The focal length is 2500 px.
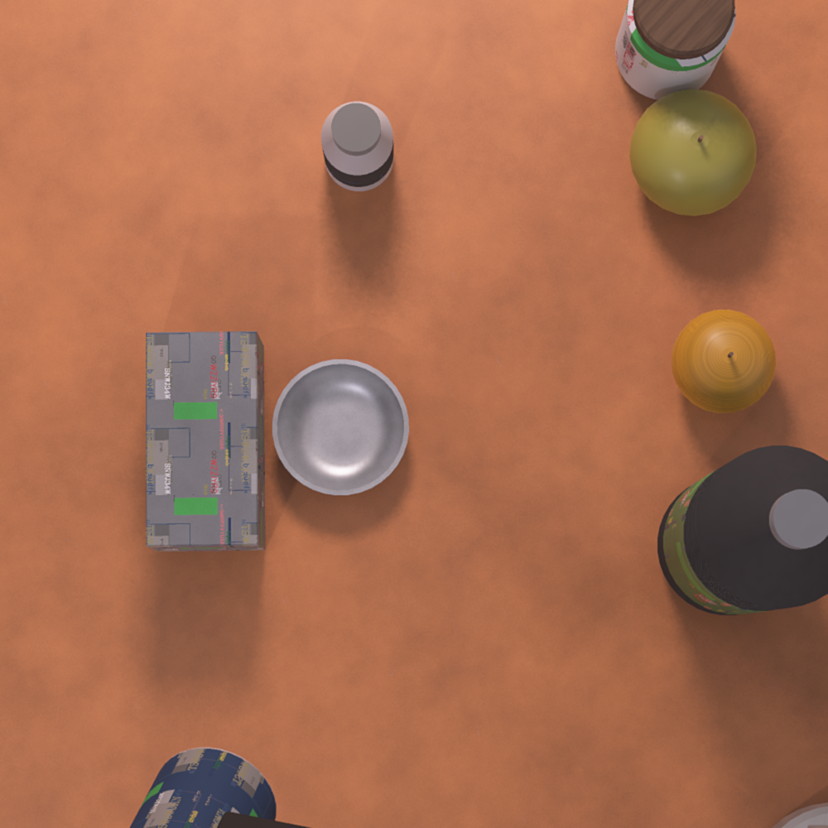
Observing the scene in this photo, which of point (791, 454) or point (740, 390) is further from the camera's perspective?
point (740, 390)

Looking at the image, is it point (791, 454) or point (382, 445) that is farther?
point (382, 445)

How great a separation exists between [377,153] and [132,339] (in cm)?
20.2

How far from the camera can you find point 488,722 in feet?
5.149

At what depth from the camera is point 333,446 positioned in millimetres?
1582

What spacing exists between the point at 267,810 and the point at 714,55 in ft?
1.777

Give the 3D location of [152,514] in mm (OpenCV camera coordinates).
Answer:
(-157, 61, 1505)

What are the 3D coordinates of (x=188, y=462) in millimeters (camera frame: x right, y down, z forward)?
(-136, 29, 1509)

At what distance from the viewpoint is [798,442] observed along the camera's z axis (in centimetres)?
158.6

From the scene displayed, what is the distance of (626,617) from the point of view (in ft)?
5.170

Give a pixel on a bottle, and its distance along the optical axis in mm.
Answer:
(750, 534), 1308 mm

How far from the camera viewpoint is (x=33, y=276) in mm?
1597

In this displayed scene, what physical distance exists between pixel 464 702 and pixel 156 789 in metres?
0.339

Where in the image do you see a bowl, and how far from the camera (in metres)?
[340,426], 1.583 metres

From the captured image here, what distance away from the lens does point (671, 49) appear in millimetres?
1490

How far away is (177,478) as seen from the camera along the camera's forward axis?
150.8cm

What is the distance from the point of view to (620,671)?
1573 mm

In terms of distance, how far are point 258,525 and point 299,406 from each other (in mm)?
101
